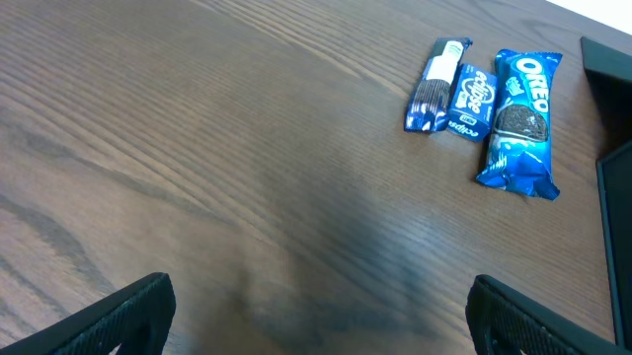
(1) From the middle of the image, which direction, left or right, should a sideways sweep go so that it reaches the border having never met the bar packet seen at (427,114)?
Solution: Left
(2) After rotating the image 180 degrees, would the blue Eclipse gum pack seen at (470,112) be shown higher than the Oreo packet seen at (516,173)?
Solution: No
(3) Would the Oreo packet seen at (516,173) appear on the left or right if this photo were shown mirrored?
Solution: Left
